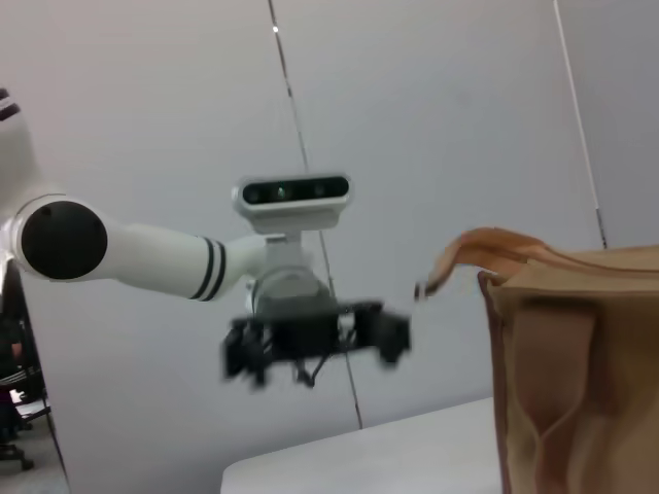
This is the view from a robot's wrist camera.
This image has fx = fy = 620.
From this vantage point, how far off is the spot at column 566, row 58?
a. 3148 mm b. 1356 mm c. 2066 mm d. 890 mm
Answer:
d. 890 mm
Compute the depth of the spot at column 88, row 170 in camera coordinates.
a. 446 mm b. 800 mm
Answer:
b. 800 mm
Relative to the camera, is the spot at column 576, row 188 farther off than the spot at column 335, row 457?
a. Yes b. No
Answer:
a. Yes
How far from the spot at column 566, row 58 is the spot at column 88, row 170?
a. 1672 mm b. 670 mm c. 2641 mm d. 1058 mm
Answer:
b. 670 mm
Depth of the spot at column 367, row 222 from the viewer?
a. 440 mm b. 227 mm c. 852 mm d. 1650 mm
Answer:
c. 852 mm
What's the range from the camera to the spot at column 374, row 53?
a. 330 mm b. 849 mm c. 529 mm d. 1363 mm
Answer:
b. 849 mm
